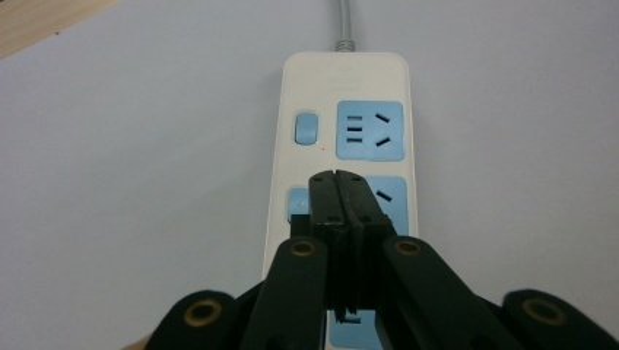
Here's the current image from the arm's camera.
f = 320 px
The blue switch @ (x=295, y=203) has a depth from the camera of 15.2 centimeters.
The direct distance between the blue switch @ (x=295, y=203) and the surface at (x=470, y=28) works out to 18.1 centimeters.
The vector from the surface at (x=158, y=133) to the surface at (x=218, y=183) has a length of 5.6 centimeters.
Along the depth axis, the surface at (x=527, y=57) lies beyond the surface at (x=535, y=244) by 4.1 centimeters.
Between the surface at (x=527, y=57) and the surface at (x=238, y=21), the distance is 20.3 centimeters.
